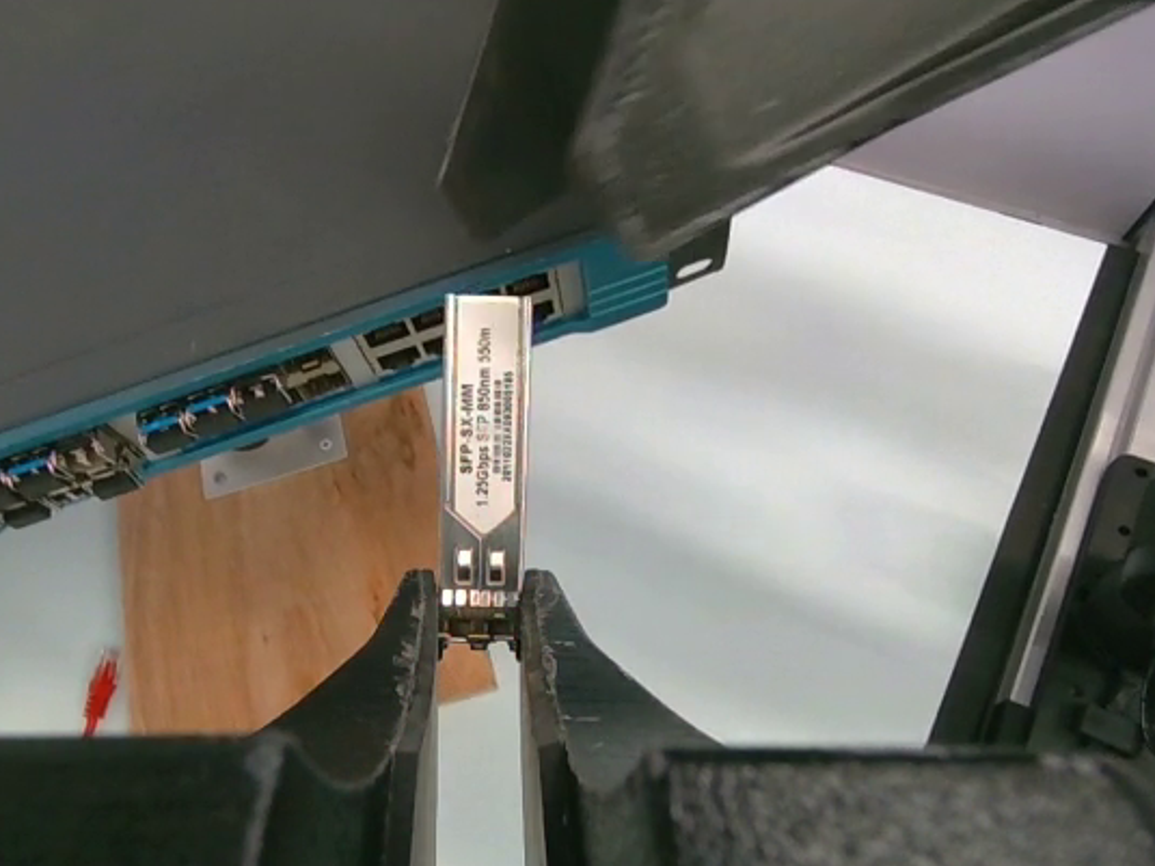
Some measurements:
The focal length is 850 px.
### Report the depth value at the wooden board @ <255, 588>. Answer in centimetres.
I'd estimate 52.7 centimetres.

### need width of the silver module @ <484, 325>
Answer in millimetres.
Close to 12 millimetres.

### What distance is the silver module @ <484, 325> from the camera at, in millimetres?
The silver module @ <484, 325> sits about 128 millimetres away.

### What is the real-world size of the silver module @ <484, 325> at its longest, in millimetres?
My estimate is 54 millimetres.

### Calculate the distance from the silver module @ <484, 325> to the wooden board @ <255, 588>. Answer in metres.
About 0.434 metres, straight-line.

